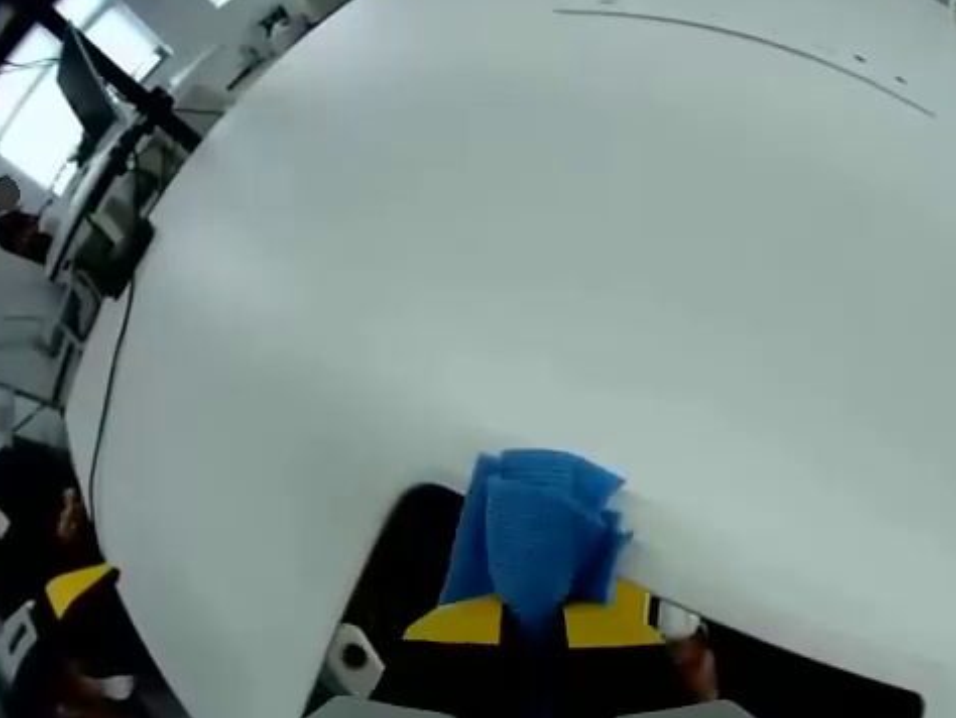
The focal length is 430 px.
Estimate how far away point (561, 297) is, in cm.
16.2
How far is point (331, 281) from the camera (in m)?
0.200
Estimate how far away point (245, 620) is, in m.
0.165
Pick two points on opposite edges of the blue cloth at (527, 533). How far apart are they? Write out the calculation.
True size ≈ 4.4 cm
Opposite edges: (462, 516), (616, 558)
Size in the image = √((616 - 462)² + (558 - 516)²) = 160 px
